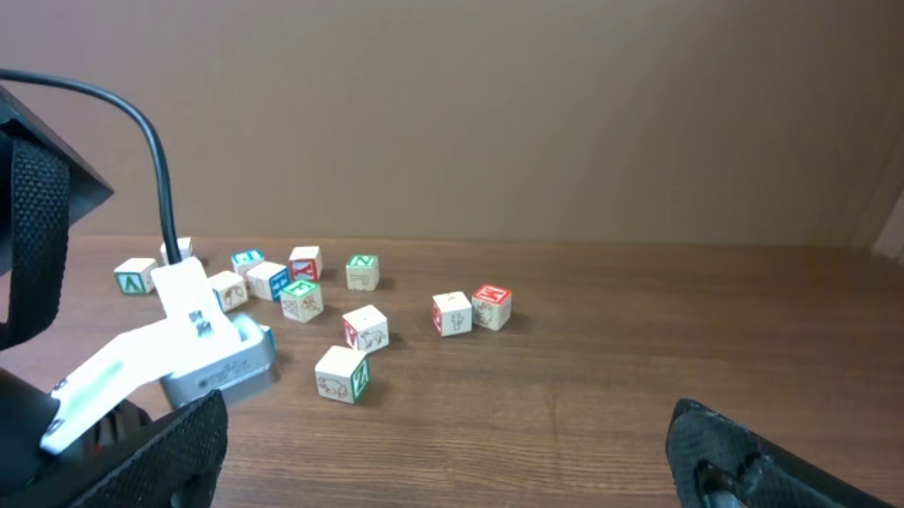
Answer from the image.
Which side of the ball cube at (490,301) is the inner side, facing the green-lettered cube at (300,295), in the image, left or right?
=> left
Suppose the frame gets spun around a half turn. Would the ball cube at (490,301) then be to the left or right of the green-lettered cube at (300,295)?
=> left
